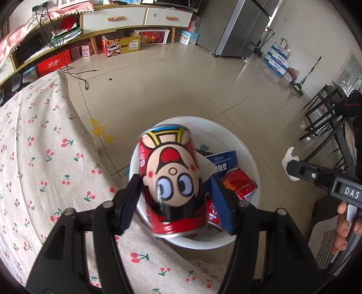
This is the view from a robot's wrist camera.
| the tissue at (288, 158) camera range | 13.1 cm |
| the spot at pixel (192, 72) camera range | 88.5 cm |
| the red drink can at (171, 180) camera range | 9.1 cm |
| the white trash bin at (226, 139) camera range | 22.6 cm |
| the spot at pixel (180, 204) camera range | 8.7 cm |
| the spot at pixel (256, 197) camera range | 16.4 cm |
